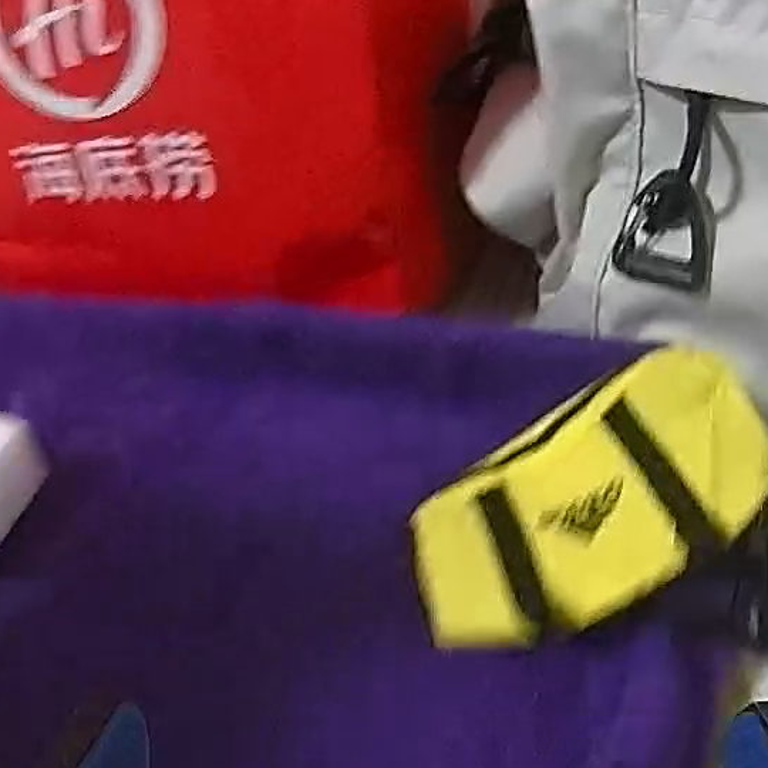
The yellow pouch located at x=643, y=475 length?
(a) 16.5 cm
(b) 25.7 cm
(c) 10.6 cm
c
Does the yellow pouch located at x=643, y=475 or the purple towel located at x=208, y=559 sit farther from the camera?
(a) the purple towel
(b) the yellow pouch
a
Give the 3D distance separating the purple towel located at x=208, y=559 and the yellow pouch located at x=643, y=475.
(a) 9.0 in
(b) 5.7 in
b
